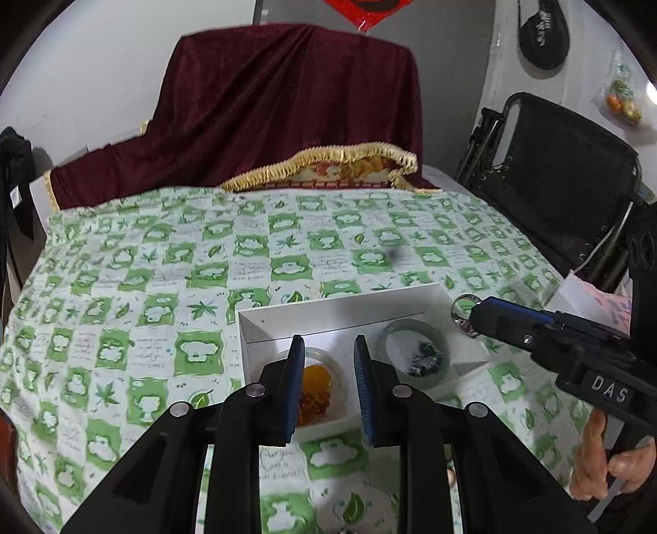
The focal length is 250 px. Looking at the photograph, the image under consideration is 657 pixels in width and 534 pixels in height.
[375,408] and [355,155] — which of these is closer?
[375,408]

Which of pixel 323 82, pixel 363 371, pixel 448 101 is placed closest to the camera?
pixel 363 371

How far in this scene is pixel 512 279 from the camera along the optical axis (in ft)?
1.044

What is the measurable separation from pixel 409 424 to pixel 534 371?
0.856 ft

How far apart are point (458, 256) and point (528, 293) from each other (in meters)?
0.133

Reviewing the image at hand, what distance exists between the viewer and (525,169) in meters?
0.554

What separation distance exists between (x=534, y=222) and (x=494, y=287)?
43.1cm

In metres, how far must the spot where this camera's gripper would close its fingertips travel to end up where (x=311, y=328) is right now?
0.086

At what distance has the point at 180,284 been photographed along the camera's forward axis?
237 mm

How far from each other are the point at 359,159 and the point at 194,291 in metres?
0.365

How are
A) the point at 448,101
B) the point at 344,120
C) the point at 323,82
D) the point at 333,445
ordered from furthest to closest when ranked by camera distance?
the point at 448,101 > the point at 344,120 > the point at 323,82 > the point at 333,445

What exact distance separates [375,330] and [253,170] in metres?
0.331

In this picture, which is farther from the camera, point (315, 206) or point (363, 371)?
point (315, 206)

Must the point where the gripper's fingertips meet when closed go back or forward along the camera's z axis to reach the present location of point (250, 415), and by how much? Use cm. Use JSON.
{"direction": "back", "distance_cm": 6.4}

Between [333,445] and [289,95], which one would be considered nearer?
[333,445]

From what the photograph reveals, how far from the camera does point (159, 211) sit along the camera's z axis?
331mm

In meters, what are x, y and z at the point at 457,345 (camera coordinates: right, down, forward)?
(0.117, 0.061, 0.205)

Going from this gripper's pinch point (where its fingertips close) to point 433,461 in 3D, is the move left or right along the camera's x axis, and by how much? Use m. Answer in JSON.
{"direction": "right", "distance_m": 0.027}

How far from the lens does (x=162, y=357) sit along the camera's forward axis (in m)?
0.176

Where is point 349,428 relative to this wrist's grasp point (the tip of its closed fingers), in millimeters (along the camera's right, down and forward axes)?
(15, 73, 30)

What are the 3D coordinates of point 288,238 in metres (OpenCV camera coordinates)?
(-0.053, -0.053, 0.318)

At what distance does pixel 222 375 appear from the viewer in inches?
7.03

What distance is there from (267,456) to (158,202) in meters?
0.393

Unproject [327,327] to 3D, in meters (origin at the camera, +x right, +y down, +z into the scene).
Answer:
(-0.001, 0.043, 0.220)

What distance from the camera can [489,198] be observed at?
63.2 cm

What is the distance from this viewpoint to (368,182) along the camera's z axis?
1.559 feet

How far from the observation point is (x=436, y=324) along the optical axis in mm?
233
